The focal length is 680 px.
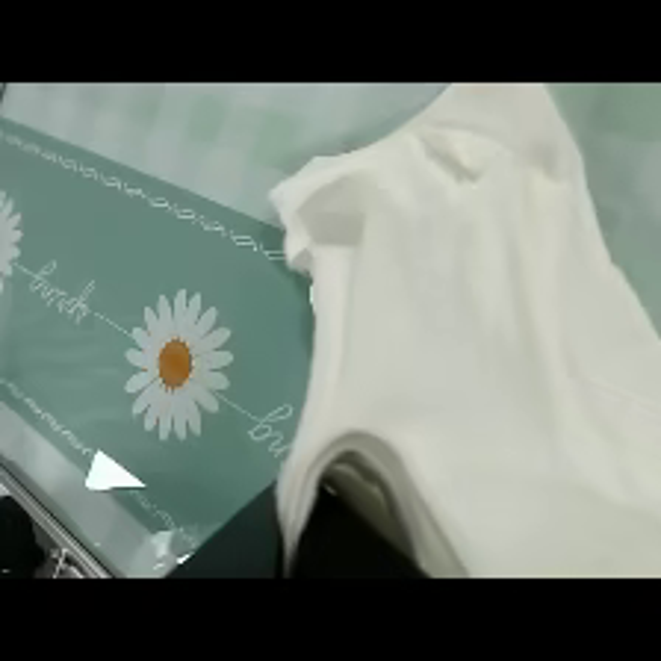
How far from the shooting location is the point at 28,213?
2.316 feet

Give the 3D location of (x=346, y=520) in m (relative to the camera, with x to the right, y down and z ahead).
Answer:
(0.014, 0.037, 0.162)

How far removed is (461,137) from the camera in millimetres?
424

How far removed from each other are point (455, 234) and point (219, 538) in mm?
310

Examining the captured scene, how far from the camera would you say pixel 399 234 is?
426 millimetres

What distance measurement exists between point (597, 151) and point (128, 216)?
39.4cm

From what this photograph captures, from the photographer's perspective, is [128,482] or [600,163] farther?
[128,482]

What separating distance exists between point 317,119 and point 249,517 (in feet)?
1.30

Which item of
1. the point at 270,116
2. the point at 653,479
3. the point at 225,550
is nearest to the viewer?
the point at 225,550

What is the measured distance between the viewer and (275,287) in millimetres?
510

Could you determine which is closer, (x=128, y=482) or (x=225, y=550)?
(x=225, y=550)

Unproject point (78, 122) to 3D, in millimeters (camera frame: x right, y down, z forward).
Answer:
(-205, -240, 665)

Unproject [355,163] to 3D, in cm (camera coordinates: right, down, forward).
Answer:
(4.7, -13.9, 46.0)

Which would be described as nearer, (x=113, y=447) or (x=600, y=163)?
(x=600, y=163)

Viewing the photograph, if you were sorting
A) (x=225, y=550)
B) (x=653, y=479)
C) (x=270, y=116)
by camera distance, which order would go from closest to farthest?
(x=225, y=550) → (x=653, y=479) → (x=270, y=116)

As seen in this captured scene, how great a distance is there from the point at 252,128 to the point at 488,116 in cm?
19.3

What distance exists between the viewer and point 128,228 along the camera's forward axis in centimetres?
61.1

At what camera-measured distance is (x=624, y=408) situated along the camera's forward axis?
1.175 feet

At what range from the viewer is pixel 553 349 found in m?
0.37

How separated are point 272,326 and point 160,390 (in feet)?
0.43

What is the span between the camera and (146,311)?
59.5cm

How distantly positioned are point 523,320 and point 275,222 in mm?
210

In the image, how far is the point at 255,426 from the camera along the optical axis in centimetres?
51.5
